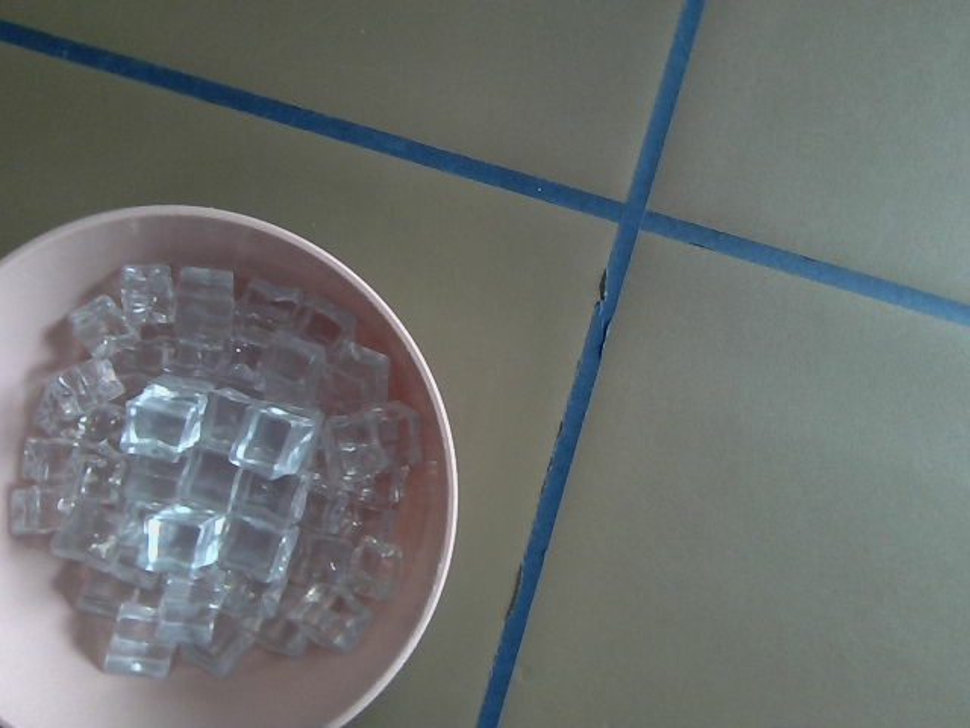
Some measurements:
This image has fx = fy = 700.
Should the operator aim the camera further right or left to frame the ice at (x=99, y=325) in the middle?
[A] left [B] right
[A]
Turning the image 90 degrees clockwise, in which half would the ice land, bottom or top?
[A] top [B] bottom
[A]
